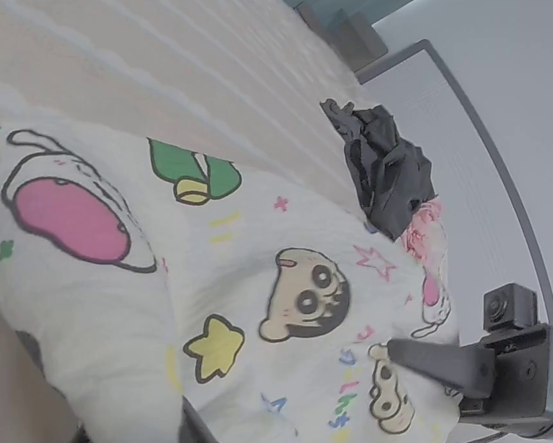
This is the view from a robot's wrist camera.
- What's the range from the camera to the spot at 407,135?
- Maybe 62.7 inches.
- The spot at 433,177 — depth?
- About 58.9 inches.
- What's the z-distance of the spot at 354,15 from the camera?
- Roughly 70.9 inches.
